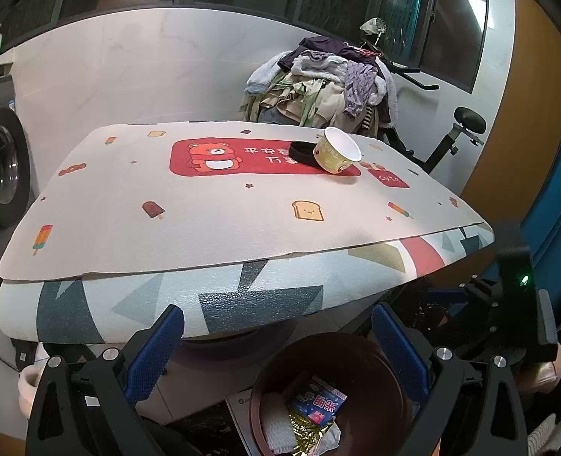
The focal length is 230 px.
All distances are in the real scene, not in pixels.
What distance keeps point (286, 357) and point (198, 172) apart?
319 mm

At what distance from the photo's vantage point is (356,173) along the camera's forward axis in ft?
1.510

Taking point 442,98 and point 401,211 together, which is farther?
point 442,98

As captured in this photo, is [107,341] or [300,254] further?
[300,254]

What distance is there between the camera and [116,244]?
20.2 cm

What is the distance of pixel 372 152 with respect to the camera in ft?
2.061

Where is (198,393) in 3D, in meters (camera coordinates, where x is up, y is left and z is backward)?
(-0.425, 0.210, -0.464)

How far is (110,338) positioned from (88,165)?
0.334 m

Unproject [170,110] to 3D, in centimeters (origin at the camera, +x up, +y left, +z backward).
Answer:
(61.2, 56.3, -100.2)

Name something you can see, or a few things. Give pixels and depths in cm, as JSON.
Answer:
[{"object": "paper cup", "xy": [337, 149], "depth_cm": 38.0}, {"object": "mat", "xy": [201, 214], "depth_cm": 26.7}, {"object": "black lid", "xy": [302, 153], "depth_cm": 44.5}, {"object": "brown bin", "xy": [357, 350], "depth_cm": 34.5}, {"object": "table", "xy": [239, 301], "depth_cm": 19.4}, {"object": "blue packet", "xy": [321, 401], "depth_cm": 33.5}]

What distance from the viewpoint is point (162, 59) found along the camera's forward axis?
796 millimetres

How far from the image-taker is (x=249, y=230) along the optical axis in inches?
10.24

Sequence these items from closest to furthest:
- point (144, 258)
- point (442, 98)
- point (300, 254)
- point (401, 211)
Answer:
point (144, 258)
point (300, 254)
point (401, 211)
point (442, 98)

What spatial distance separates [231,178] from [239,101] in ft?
3.518

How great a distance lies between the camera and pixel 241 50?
983mm

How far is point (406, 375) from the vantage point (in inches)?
2.63

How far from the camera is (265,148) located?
1.535ft

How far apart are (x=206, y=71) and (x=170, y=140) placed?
84.1 cm
